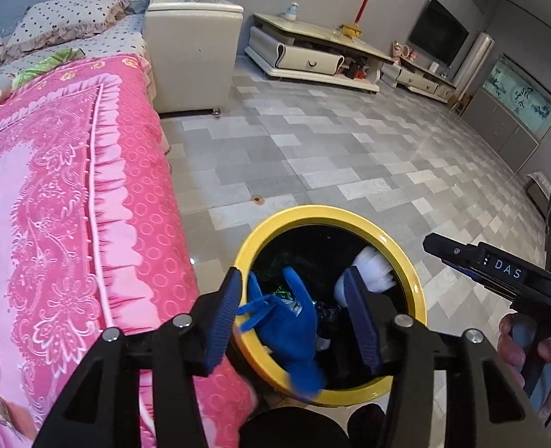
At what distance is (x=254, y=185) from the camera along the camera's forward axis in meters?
1.01

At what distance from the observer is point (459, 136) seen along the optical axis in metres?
2.51

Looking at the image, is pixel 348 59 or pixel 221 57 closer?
pixel 221 57

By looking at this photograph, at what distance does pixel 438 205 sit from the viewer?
1307mm

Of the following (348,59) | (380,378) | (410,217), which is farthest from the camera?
(348,59)

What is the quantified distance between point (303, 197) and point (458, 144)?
8.116 feet

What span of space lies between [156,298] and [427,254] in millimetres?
1170

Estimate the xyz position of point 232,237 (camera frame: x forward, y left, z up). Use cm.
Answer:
(84.7, 14.4, -4.5)

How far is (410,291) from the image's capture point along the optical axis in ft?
1.06

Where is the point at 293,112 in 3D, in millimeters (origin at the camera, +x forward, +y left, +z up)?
(1486, -110, 705)

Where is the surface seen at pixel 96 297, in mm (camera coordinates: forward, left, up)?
(167, 153, -64)

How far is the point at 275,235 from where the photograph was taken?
334 mm

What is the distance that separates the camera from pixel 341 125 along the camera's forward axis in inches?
60.94

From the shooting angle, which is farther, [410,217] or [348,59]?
[348,59]

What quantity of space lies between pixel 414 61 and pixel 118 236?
13.886 ft

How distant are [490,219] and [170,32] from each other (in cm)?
239.3

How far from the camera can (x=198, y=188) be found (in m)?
0.93

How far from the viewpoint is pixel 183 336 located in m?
0.07

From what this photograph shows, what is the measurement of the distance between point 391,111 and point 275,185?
1794 millimetres

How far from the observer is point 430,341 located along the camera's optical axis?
66 mm

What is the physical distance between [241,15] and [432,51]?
3631mm

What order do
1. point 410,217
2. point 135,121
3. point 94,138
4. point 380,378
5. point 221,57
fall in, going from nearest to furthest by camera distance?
point 380,378
point 94,138
point 135,121
point 221,57
point 410,217
